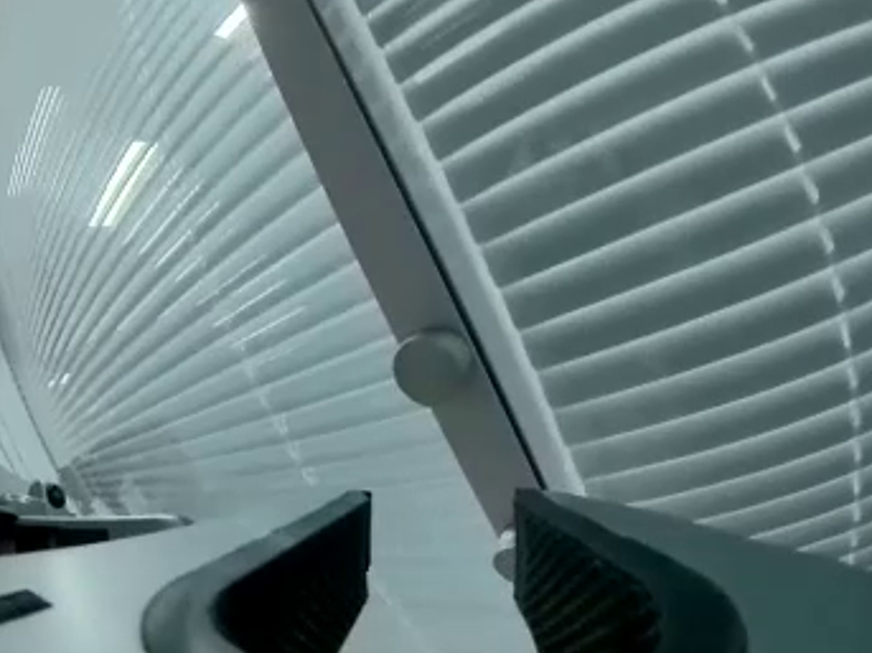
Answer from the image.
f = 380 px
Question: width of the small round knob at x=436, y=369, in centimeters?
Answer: It's about 3.5 cm across.

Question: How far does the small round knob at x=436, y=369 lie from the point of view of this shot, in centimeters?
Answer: About 16.2 cm.

